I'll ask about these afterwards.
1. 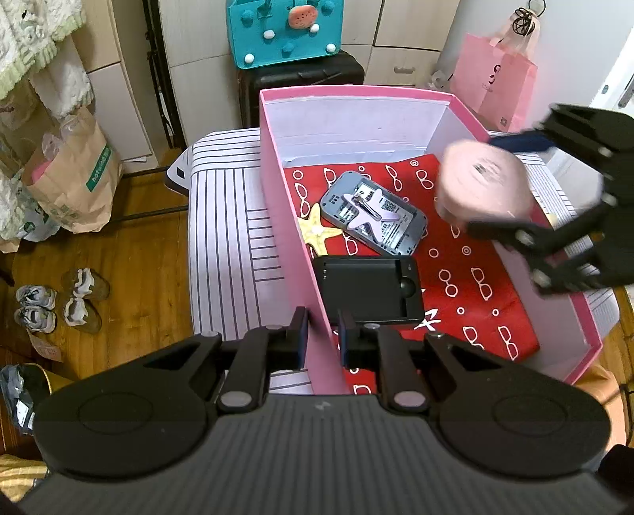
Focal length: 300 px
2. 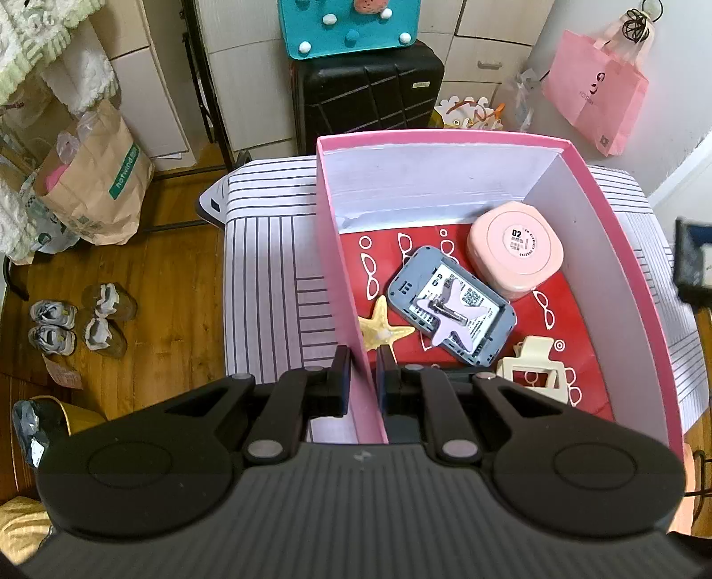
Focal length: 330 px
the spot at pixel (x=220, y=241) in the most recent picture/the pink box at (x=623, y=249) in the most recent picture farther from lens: spot at pixel (x=220, y=241) in the most recent picture
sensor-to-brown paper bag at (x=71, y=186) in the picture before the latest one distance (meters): 0.634
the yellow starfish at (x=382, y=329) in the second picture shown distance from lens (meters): 0.233
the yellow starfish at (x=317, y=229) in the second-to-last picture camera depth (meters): 0.269
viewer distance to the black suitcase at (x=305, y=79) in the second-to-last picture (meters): 0.717
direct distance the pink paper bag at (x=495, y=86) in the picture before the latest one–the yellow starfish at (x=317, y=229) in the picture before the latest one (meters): 0.909
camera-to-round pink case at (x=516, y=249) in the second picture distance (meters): 0.245
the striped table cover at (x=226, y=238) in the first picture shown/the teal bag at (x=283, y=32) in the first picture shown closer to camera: striped table cover
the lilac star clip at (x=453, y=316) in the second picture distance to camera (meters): 0.232
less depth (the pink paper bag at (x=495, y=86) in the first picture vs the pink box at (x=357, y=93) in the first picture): pink box
